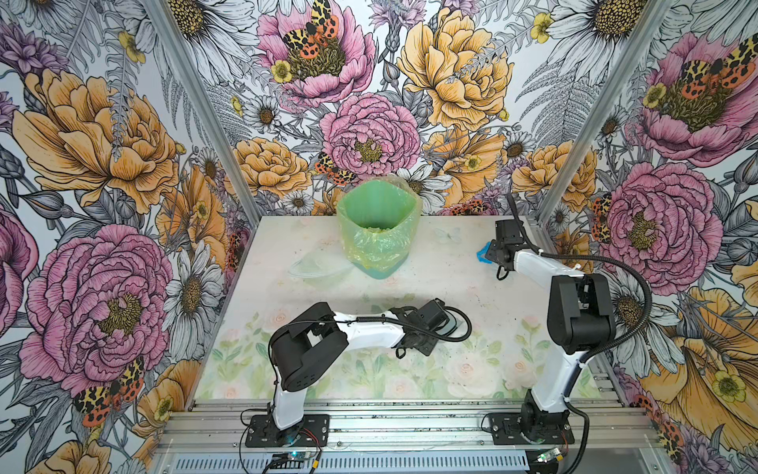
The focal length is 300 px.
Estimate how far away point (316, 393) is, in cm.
80.9
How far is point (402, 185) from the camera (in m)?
0.96
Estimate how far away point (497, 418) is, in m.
0.77
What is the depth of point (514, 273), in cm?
107.3
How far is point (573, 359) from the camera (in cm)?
55.9
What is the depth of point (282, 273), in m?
1.06
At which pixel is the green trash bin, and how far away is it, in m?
(379, 218), 1.072 m
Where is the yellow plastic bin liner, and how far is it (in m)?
(379, 218), 1.073 m
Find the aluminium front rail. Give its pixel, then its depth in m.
(363, 428), 0.764 m
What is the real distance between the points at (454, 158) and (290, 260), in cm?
69.1
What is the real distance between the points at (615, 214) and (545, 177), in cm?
30.4
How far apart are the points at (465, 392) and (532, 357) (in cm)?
22.3
